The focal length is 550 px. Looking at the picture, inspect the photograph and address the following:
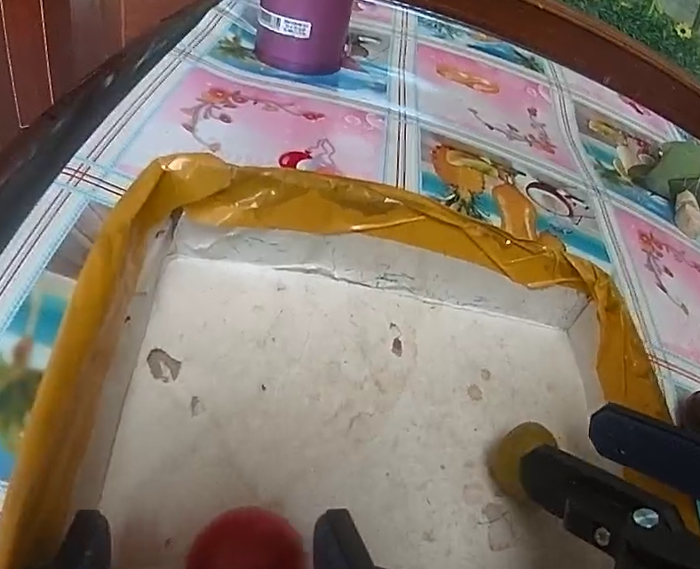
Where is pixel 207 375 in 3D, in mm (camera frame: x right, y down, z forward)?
(-45, 28, 166)

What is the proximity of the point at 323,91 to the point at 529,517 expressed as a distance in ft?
0.899

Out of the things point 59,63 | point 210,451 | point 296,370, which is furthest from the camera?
point 59,63

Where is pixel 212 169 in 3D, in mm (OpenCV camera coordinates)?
(-42, -38, 170)

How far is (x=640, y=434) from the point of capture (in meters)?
0.154

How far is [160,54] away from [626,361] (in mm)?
307

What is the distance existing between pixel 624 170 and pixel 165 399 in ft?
1.330

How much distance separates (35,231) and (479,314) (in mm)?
183

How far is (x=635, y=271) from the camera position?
30.1 cm

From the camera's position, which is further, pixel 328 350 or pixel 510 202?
pixel 510 202

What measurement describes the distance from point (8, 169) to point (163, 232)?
0.110 metres

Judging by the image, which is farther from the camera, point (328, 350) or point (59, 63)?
point (59, 63)

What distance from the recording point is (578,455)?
7.54 inches

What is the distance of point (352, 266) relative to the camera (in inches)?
8.13

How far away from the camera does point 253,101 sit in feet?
1.017

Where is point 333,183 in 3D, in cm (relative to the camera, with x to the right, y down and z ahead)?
(-0.5, -3.5, 18.6)

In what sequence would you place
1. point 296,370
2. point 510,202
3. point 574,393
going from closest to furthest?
point 296,370, point 574,393, point 510,202

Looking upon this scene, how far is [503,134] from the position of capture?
0.368 m

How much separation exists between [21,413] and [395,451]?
12.0cm

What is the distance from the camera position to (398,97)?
363mm

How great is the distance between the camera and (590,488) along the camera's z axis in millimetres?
130

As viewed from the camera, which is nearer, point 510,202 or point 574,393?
point 574,393

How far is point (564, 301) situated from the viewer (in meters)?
0.220
